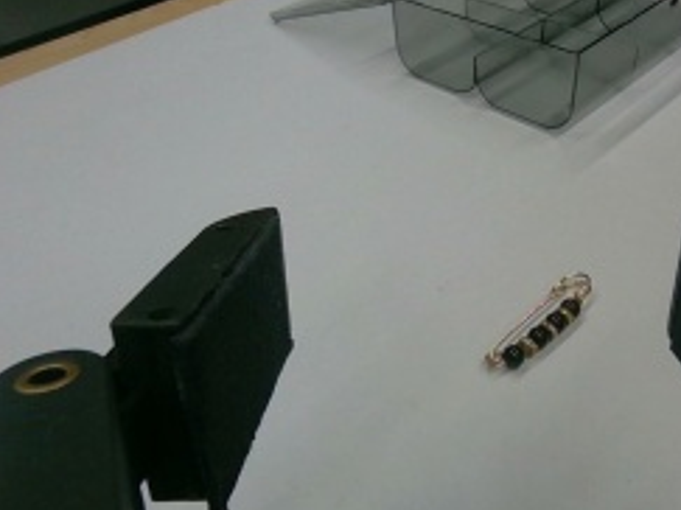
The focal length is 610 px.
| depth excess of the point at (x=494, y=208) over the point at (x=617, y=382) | 7.6 cm |
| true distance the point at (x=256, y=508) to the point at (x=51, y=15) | 176.0 cm |
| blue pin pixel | no blue pin in this image |
